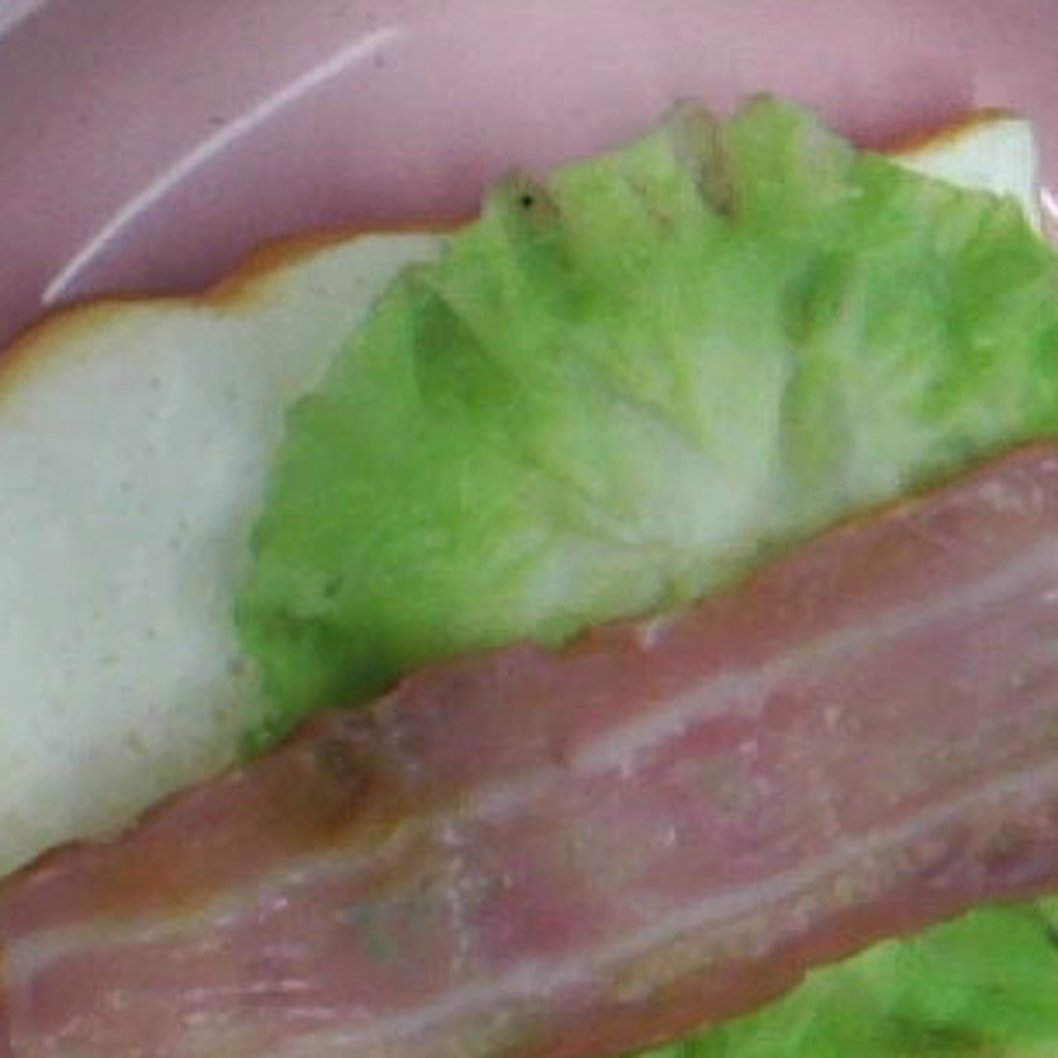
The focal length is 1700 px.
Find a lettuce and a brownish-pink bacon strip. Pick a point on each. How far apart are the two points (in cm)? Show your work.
Lettuce: pixel (731, 333), depth: about 18.3 cm
Brownish-pink bacon strip: pixel (503, 876), depth: about 16.8 cm
Gap across the image: about 6.2 cm
Depth gap = 18.3 - 16.8 = 1.5 cm
Straight-line distance = sqrt(gap across the image^2 + depth gap^2) = sqrt(6.2^2 + 1.5^2) = 6.4 cm
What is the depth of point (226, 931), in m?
0.161
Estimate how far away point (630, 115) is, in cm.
19.8
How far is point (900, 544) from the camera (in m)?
0.184
